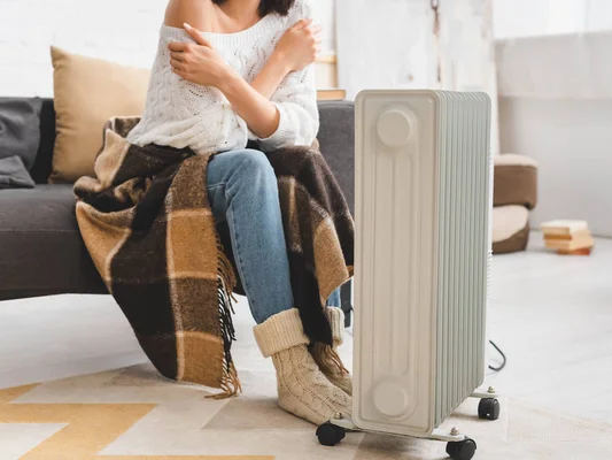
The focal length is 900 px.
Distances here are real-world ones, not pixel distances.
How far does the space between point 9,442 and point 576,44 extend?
120 inches

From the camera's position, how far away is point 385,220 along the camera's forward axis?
4.35 ft

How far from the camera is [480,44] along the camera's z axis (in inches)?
157

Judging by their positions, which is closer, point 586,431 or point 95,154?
point 586,431

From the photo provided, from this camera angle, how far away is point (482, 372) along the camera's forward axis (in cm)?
160

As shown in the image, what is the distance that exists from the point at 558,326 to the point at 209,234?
3.47ft

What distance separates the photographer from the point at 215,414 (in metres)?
1.64

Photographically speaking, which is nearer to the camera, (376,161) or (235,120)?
(376,161)

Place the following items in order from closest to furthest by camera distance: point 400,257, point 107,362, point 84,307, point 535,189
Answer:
point 400,257 < point 107,362 < point 84,307 < point 535,189

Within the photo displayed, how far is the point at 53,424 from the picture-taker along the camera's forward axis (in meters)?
1.59

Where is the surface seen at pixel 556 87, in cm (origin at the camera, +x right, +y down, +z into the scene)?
(109, -62, 392)

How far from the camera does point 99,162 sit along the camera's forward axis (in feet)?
6.42

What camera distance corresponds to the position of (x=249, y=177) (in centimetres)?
163

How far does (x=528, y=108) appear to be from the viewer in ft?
13.5

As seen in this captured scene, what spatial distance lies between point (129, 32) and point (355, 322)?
7.65ft

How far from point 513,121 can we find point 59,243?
2.85 m

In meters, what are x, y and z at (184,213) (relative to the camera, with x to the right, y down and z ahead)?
(-0.23, -0.03, 1.71)

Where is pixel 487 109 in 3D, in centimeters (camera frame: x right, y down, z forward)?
(31, -21, 154)

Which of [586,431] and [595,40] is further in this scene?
[595,40]

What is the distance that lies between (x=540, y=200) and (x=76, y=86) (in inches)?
94.4

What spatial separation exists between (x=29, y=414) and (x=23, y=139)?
0.95 m

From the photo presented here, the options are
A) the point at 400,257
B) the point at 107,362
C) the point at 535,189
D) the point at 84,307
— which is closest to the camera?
the point at 400,257

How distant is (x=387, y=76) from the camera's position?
13.8 ft
